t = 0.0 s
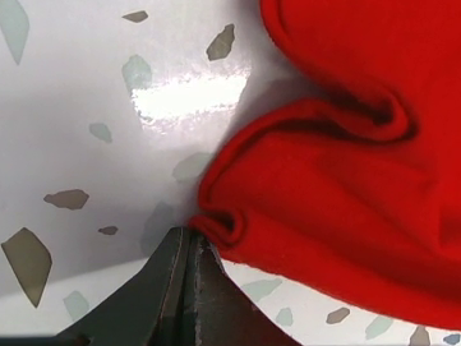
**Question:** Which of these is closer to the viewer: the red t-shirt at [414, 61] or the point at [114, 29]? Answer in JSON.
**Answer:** {"result": "point at [114, 29]"}

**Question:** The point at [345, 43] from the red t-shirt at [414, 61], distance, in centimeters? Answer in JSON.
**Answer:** {"result_cm": 2.6}

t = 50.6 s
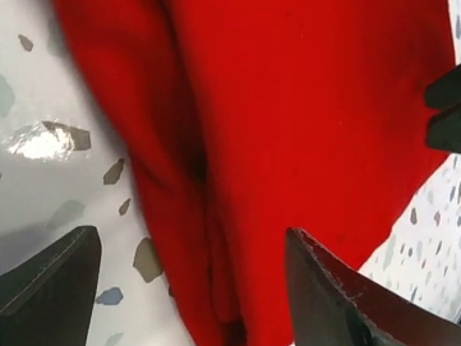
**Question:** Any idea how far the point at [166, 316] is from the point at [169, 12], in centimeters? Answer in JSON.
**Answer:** {"result_cm": 12.1}

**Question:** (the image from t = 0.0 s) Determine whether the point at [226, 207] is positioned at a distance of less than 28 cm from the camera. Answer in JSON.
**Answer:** {"result": true}

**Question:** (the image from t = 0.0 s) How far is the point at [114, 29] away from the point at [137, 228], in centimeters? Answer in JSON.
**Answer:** {"result_cm": 5.8}

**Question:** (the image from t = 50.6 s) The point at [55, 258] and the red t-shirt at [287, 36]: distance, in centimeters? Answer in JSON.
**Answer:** {"result_cm": 12.2}

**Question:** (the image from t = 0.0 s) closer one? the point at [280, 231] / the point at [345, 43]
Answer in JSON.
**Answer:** {"result": "point at [345, 43]"}

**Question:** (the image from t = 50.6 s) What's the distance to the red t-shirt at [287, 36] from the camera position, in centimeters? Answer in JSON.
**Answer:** {"result_cm": 19.0}

